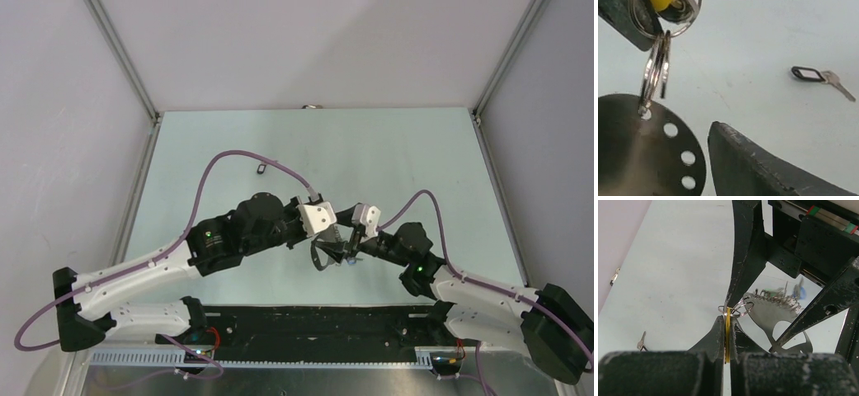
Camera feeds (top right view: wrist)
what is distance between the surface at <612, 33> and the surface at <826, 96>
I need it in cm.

About 27.4 cm, straight-line.

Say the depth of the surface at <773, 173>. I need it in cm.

Approximately 10.1 cm.

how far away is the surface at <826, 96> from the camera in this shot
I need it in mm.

Roughly 523 mm from the viewpoint.

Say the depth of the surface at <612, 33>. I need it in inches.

19.7 in, roughly.

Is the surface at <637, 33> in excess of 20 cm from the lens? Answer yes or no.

no

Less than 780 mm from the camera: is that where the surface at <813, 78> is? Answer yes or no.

yes

